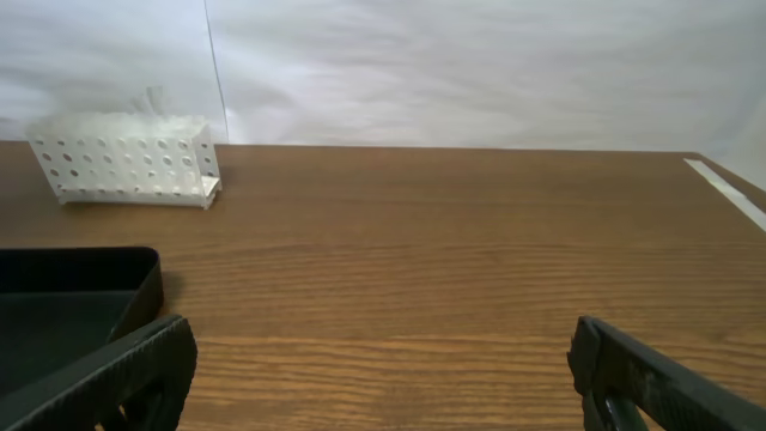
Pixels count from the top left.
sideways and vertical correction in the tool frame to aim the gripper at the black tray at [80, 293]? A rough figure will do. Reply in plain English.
In the end effector's frame, pointing the fingers straight at the black tray at [80, 293] calls for a shift of 265mm to the left and 143mm down.
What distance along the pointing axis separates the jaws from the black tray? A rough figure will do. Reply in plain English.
For the fingertips to be even with the black tray, the arm must advance 188mm.
